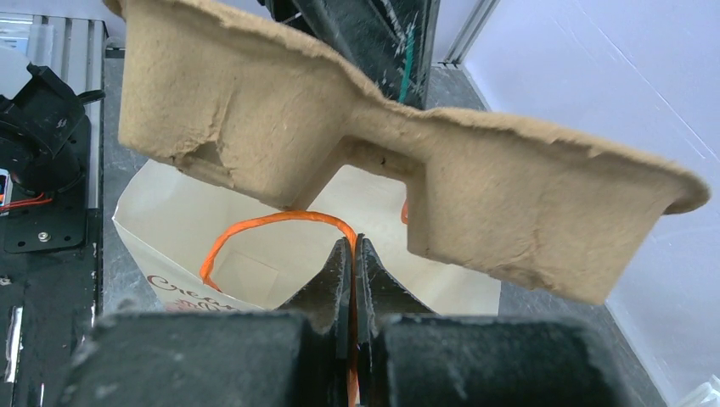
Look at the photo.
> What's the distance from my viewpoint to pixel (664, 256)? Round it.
roughly 55cm
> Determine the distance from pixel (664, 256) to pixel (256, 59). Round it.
roughly 67cm
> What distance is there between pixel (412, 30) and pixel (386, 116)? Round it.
roughly 4cm
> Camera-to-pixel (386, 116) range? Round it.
roughly 12cm
